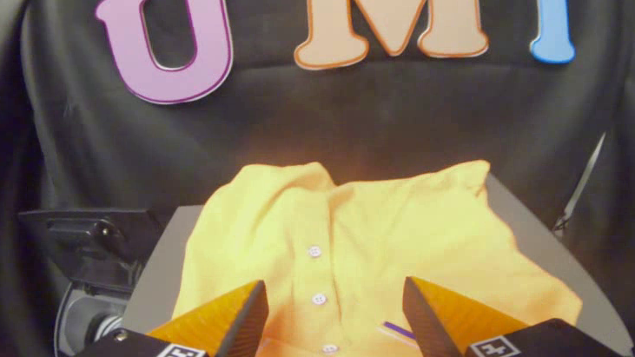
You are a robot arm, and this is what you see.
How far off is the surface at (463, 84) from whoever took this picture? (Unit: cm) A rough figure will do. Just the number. 44
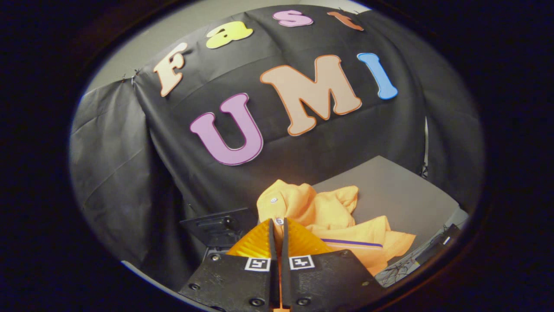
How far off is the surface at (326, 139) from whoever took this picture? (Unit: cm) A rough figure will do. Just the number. 55
